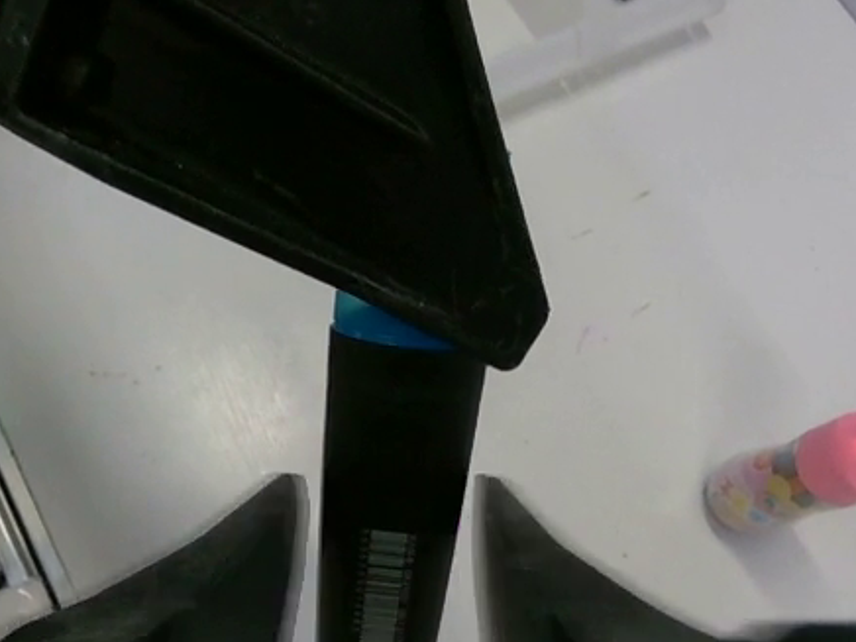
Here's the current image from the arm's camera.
- how far is the blue cap at [375, 324] in front of gripper along the direction its pointing
[cm]
- 1.4cm
- how far do I still have to push forward to be even with the black wedge at [262, 124]
[cm]
- 2.2cm
- Which way should the end effector shift to line up with the black wedge at [262, 124], left or right?
- Left
